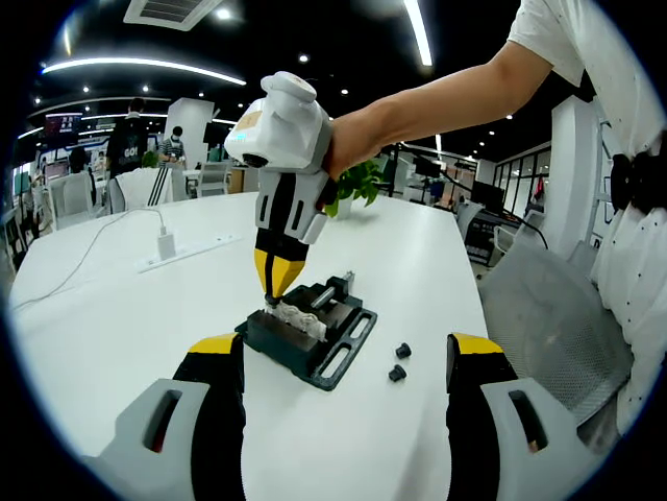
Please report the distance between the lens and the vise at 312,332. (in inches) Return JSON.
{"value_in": 8.4}
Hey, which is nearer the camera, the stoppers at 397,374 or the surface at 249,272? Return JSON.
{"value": "stoppers at 397,374"}
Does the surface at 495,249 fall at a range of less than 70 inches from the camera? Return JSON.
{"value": false}
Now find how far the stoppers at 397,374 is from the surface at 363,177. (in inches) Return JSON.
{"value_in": 27.7}
